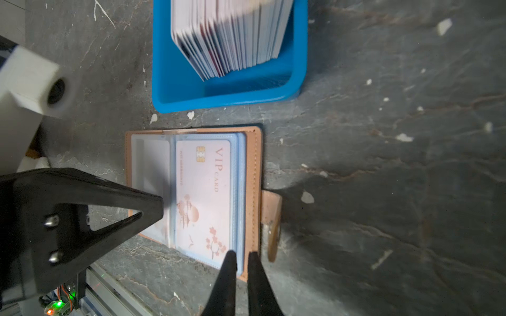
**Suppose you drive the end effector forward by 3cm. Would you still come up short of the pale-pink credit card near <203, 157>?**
yes

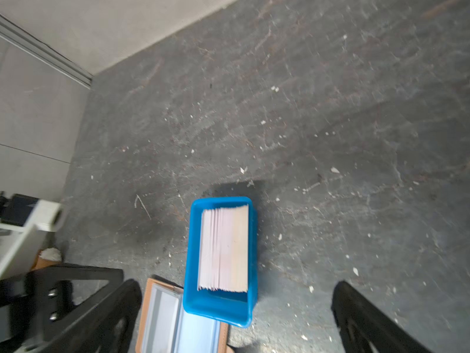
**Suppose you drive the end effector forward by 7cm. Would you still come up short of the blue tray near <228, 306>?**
yes

